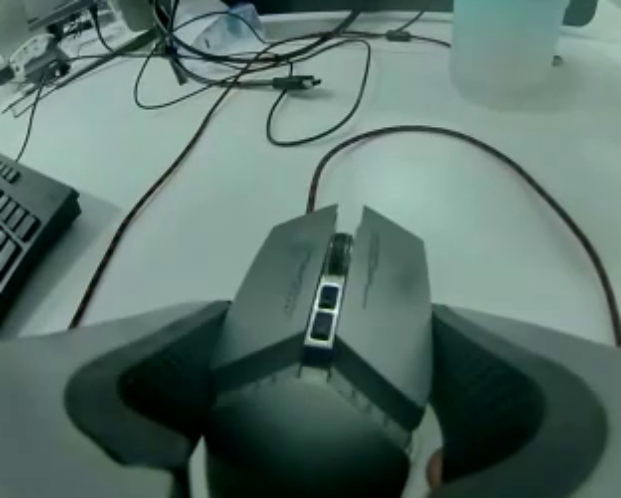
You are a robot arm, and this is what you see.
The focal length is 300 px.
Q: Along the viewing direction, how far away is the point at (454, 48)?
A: 0.166 m
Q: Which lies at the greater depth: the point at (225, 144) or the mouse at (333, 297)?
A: the point at (225, 144)
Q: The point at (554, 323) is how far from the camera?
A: 0.101 m
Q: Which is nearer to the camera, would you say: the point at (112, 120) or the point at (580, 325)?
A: the point at (580, 325)
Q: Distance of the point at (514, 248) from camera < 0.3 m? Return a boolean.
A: true
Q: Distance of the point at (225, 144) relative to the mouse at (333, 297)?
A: 0.156 m
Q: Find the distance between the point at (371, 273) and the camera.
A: 0.091 m
